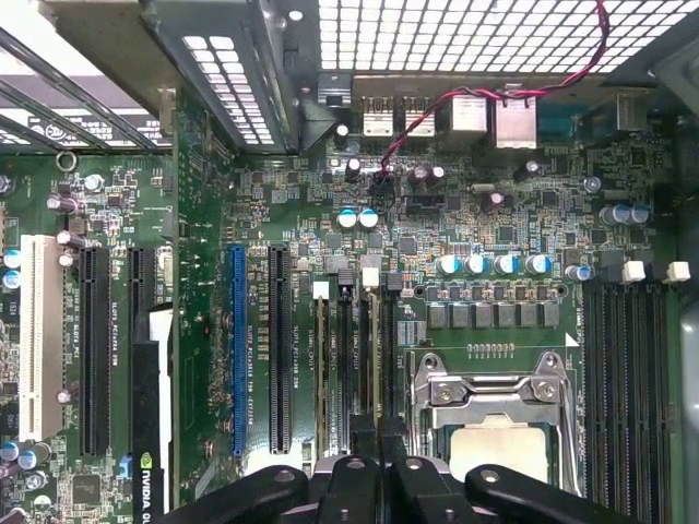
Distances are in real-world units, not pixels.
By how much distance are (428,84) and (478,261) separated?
77 mm

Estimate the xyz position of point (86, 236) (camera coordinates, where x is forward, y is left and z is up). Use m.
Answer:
(0.194, 0.118, 0.014)

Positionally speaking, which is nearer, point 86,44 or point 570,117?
point 86,44

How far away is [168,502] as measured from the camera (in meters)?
0.124

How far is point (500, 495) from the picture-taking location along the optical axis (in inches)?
3.79

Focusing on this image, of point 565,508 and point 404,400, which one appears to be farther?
point 404,400

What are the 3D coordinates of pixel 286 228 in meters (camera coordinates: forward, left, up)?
(0.197, 0.028, 0.018)

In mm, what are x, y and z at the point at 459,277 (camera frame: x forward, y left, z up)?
(198, -51, -4)

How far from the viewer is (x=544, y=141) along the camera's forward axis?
0.202 metres

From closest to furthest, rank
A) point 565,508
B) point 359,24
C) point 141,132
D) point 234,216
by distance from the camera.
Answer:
point 565,508
point 359,24
point 141,132
point 234,216

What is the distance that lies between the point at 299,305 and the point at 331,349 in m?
0.025

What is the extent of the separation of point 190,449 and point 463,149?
0.159 metres

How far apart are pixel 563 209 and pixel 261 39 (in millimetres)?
158

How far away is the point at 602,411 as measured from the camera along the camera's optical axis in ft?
0.641

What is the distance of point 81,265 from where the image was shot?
18.5 centimetres

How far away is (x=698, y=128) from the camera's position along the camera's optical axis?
0.192 meters

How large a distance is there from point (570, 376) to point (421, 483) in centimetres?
13.1

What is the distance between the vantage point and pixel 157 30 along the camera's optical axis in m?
0.097

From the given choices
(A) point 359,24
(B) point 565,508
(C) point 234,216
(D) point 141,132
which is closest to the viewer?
(B) point 565,508

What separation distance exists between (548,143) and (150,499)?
0.696ft

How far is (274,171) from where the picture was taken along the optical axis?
197mm

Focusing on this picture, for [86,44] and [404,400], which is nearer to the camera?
[86,44]

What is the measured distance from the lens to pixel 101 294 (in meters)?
0.189
